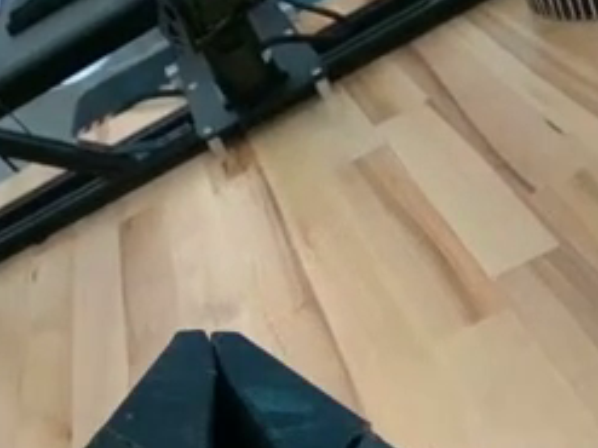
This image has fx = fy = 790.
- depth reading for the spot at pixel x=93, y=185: 72.9 cm
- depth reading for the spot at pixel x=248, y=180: 65.9 cm
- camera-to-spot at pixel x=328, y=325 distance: 49.1 cm
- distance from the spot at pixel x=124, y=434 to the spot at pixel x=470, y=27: 67.1 cm
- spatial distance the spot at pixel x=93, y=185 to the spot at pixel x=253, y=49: 19.4 cm
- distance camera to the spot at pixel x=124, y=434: 7.2 cm
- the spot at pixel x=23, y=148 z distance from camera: 68.6 cm
